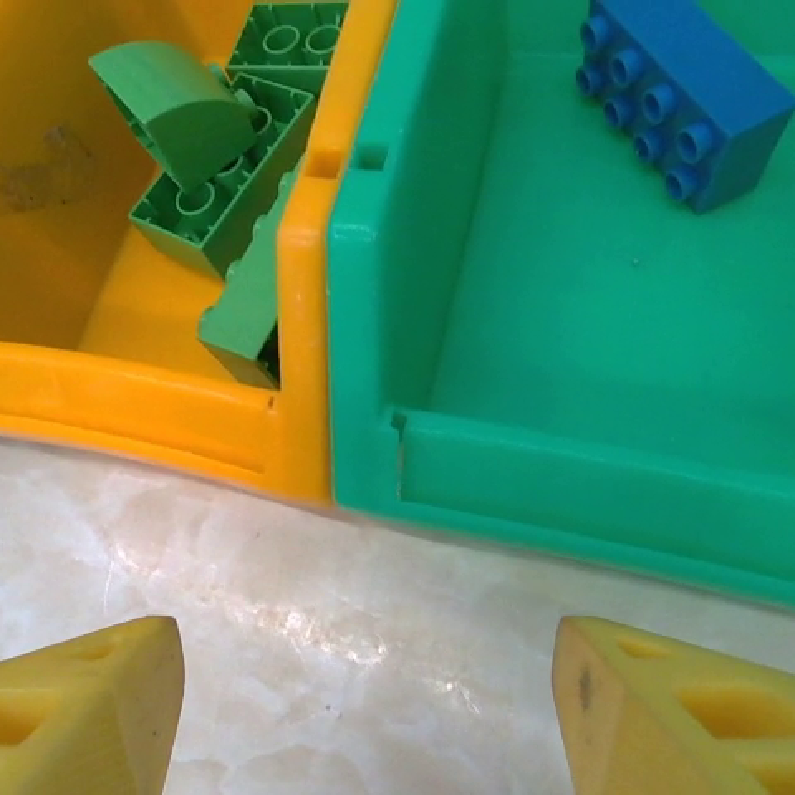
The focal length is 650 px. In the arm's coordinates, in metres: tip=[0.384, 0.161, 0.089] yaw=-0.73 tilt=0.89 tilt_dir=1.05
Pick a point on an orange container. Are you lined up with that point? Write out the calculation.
Orange container: at (50, 323)
Going straight down, the gripper lands at: (441, 668)
Gap right in the picture ≈ -0.116 m
Gap up in the picture ≈ 0.101 m
Picture right, in the arm's axes = (cos(yaw), sin(yaw)) = (cos(-0.73), sin(-0.73)) = (0.745, -0.667)
Picture up, in the arm's axes = (-sin(yaw), cos(yaw)) = (0.667, 0.745)
Move = gap right · picture right + gap up · picture up = -0.116 · (0.745, -0.667) + 0.101 · (0.667, 0.745) = (-0.019, 0.153) m
Goal = tip + move = (0.384, 0.161) + (-0.019, 0.153) = (0.365, 0.314) m
Distance to move = √((-0.019)² + 0.153²) = 0.154 m
Lined up (within 0.02 m)? 0.154 ≥ 0.02, so no
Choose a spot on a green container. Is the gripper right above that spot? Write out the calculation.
Green container: at (587, 368)
Going straight down, the gripper lands at: (441, 668)
Gap right in the picture ≈ 0.044 m
Gap up in the picture ≈ 0.075 m
Picture right, in the arm's axes = (cos(yaw), sin(yaw)) = (cos(-0.73), sin(-0.73)) = (0.745, -0.667)
Picture up, in the arm's axes = (-sin(yaw), cos(yaw)) = (0.667, 0.745)
Move = gap right · picture right + gap up · picture up = 0.044 · (0.745, -0.667) + 0.075 · (0.667, 0.745) = (0.083, 0.027) m
Goal = tip + move = (0.384, 0.161) + (0.083, 0.027) = (0.467, 0.188) m
Distance to move = √(0.083² + 0.027²) = 0.087 m
Lined up (within 0.02 m)? 0.087 ≥ 0.02, so no
